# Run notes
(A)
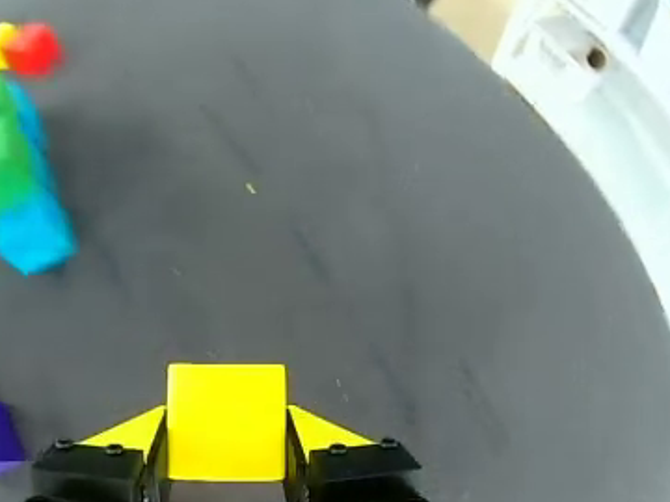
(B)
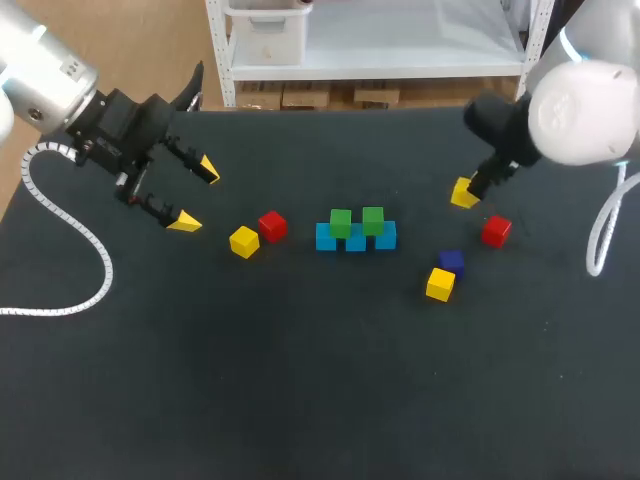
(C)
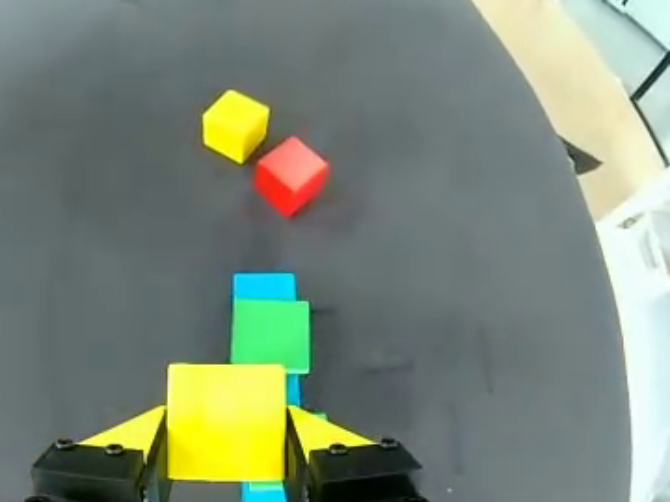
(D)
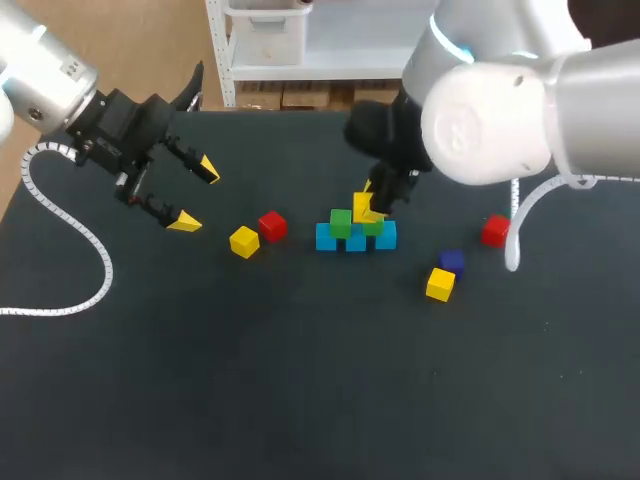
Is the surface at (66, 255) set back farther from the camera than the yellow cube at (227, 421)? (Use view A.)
Yes
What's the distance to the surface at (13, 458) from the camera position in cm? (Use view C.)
13.6
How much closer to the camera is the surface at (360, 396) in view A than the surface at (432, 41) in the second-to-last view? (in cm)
21.4
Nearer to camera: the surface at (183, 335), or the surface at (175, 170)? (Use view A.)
surface at (183, 335)
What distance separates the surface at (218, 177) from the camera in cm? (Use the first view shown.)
18.7
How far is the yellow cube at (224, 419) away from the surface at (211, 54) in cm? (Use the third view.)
28.6
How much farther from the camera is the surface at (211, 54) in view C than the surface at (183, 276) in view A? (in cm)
11.8
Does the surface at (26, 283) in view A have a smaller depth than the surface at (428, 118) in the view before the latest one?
Yes
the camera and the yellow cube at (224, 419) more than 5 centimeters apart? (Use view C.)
Yes
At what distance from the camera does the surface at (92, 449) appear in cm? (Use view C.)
6.7
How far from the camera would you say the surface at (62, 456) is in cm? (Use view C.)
6.0
